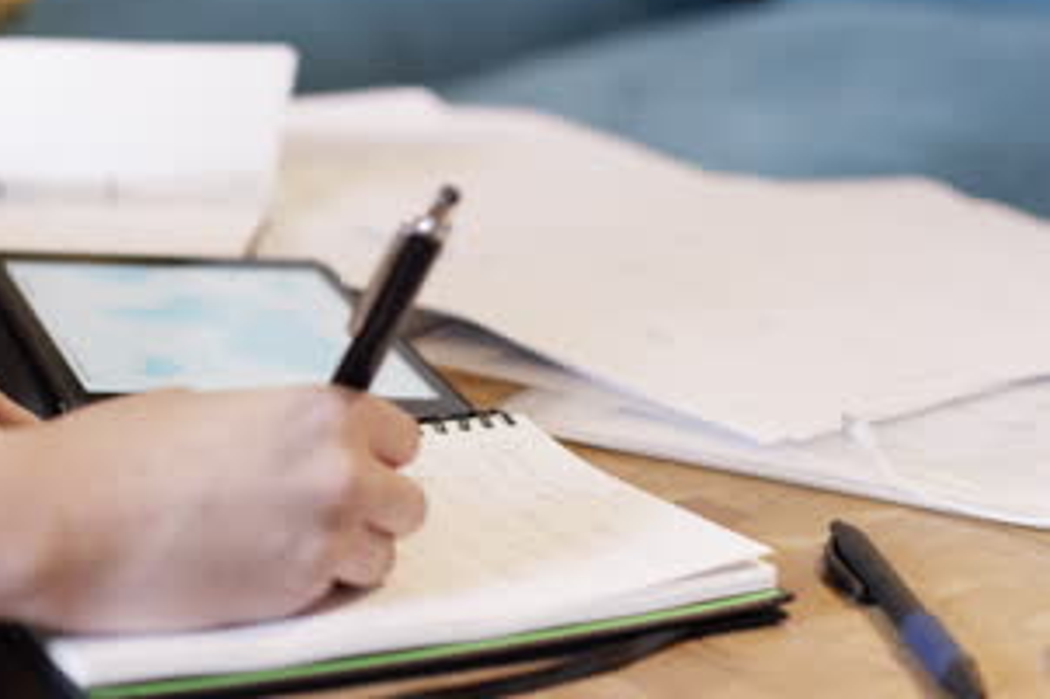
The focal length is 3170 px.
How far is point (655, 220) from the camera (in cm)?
127.1
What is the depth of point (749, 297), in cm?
117.0
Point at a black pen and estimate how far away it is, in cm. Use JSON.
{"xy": [394, 290], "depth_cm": 85.7}
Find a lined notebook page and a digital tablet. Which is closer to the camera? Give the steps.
Lined notebook page: pixel (474, 565), depth ≈ 90.5 cm
Digital tablet: pixel (192, 328), depth ≈ 110.0 cm
Comparison: 90.5 < 110.0
Answer: lined notebook page
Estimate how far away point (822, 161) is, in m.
1.539
